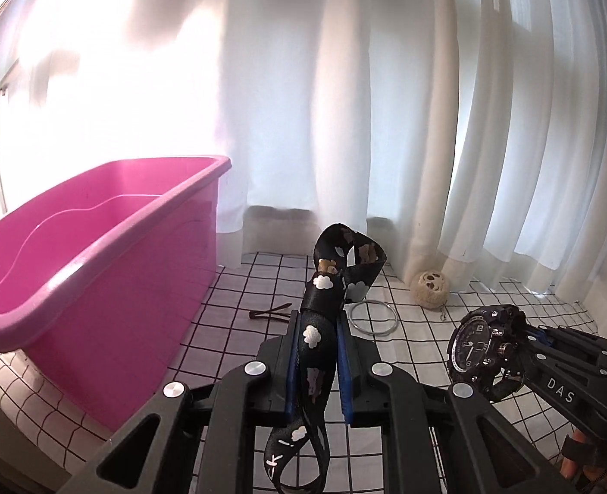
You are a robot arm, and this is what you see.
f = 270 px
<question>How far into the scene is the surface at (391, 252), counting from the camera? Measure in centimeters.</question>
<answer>48.8 cm.</answer>
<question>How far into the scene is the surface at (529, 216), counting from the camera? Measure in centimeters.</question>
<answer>41.2 cm.</answer>
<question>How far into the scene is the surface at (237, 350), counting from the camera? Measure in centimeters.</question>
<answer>29.6 cm.</answer>
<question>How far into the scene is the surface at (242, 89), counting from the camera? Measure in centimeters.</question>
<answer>32.9 cm.</answer>
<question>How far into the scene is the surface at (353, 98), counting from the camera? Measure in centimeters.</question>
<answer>29.9 cm.</answer>
